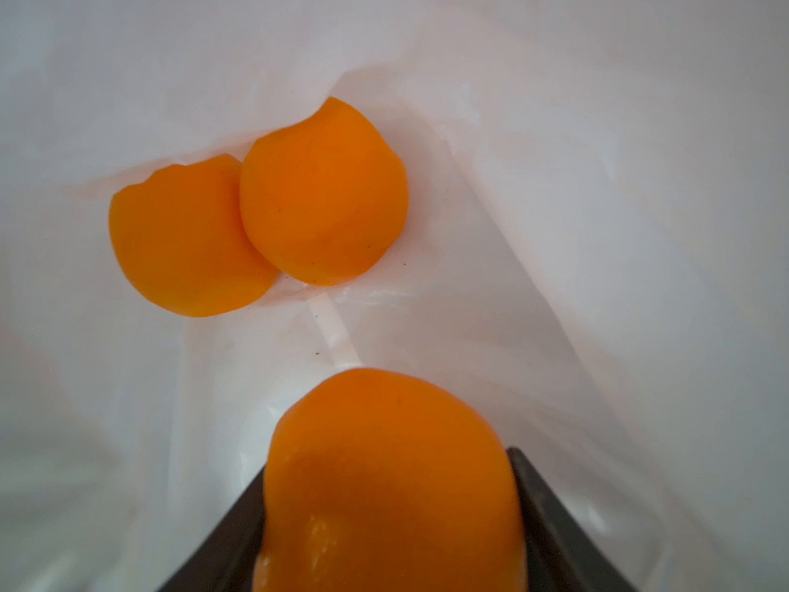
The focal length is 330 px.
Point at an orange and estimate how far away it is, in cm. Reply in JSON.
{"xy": [388, 517], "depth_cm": 6.5}
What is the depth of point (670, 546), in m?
0.116
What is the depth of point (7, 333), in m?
0.277
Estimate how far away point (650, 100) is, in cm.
13.9
